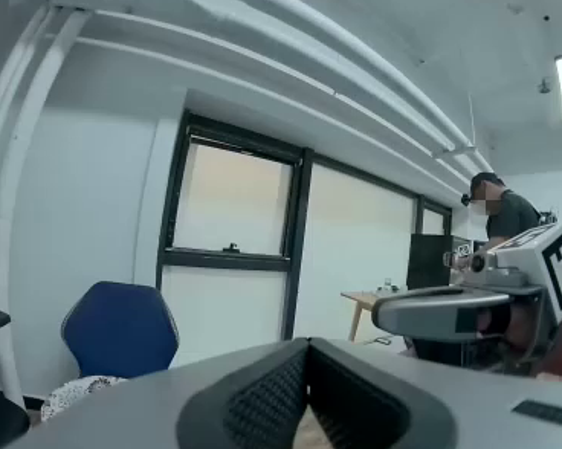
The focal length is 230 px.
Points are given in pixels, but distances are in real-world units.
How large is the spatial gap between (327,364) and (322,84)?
1.42m

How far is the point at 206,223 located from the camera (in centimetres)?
149.0

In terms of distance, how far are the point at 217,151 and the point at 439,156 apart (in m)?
1.86

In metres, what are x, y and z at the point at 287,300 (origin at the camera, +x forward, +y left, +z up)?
(1.638, -0.045, -0.553)

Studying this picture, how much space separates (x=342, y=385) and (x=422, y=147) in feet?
7.10

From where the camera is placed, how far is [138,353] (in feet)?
2.54

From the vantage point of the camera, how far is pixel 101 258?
947 mm

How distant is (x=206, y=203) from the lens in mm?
1484

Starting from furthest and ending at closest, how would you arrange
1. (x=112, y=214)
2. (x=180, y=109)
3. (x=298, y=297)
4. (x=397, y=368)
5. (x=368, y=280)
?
(x=368, y=280) > (x=298, y=297) > (x=180, y=109) > (x=112, y=214) > (x=397, y=368)

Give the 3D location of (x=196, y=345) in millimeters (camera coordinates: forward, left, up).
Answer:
(1422, 580, -814)

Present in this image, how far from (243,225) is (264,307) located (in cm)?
61.6

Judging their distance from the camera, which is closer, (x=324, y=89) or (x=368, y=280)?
(x=324, y=89)

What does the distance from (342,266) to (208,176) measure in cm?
130.2

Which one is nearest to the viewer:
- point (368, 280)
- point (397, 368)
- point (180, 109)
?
point (397, 368)

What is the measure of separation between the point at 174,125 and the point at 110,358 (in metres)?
1.08

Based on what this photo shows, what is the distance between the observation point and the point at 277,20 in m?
0.94

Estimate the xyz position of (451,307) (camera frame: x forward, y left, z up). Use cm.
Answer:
(13.8, -12.4, -6.2)

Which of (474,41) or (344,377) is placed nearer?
(344,377)

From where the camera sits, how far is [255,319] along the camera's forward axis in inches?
62.90

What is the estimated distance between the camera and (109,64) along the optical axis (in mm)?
916

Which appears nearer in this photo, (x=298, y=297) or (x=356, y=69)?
(x=356, y=69)

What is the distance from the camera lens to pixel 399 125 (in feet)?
4.81

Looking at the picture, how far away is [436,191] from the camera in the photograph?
2.23m
